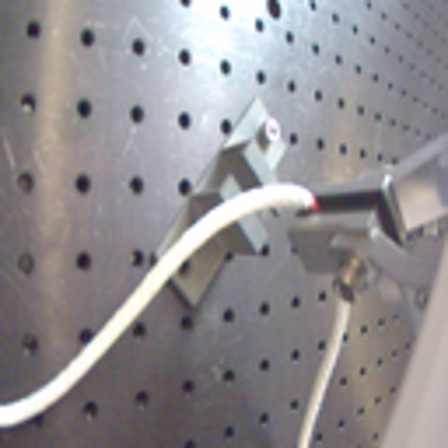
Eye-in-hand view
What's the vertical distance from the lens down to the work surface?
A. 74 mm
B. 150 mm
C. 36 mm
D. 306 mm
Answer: B.
